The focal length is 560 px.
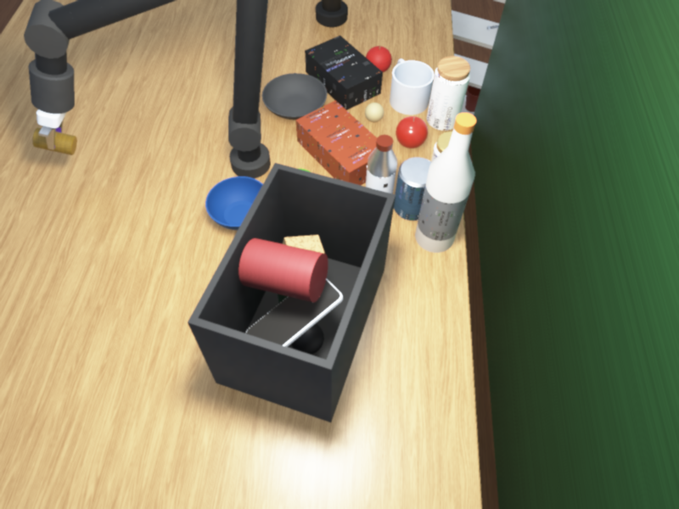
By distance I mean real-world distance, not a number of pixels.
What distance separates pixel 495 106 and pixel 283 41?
0.995 m

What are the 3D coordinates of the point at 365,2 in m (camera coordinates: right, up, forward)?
(0.070, 0.686, 1.517)

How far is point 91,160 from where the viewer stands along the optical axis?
118.3 cm

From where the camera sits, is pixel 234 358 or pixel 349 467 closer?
pixel 234 358

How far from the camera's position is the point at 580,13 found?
1.302m

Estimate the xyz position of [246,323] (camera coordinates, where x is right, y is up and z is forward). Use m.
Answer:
(-0.158, -0.118, 0.951)

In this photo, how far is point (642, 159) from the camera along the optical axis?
3.158 feet

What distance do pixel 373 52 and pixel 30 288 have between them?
0.885m

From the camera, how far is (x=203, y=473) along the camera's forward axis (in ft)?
2.746

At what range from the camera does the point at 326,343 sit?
3.128 feet

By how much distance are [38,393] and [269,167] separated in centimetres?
59.4

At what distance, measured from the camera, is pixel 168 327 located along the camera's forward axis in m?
0.969

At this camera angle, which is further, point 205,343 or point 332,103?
point 332,103

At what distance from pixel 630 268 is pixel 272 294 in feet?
2.080

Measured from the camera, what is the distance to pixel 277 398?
2.854 feet

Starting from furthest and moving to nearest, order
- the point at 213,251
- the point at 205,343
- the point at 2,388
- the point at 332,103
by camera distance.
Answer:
the point at 332,103 → the point at 213,251 → the point at 2,388 → the point at 205,343

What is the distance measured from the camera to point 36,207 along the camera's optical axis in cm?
111.2
